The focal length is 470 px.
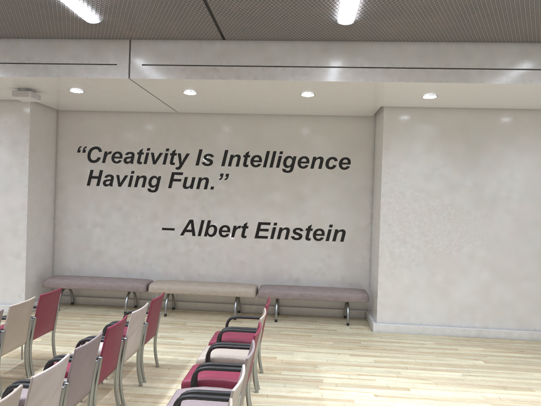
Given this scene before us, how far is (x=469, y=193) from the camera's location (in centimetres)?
721

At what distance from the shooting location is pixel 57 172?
8.56m

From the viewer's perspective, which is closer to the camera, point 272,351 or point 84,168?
point 272,351

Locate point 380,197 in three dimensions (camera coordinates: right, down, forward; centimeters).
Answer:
(173, -9, 739)

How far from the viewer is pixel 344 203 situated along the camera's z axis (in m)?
8.20

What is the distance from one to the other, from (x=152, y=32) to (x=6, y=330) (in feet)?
12.2

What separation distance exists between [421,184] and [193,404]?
5.13 metres

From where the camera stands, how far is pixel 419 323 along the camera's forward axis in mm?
7280

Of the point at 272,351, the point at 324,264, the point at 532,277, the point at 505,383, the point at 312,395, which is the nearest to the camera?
the point at 312,395

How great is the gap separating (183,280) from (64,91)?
3.57 metres

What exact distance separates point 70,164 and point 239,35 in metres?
4.52

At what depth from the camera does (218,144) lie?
27.4 feet

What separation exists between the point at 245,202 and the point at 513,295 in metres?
4.55

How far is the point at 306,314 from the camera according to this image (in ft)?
26.9

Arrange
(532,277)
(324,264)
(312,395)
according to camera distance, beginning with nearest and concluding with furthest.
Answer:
(312,395), (532,277), (324,264)

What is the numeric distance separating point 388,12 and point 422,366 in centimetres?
417

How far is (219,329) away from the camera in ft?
23.4

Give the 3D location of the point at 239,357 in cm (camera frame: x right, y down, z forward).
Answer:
(-29, 146, 447)

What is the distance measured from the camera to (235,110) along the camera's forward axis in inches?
313

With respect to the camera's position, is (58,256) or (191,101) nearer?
(191,101)

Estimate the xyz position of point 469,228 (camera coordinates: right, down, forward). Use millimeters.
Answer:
(3063, 380, 7215)

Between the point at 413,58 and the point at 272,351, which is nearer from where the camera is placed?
the point at 413,58

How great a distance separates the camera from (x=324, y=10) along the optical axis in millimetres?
4908
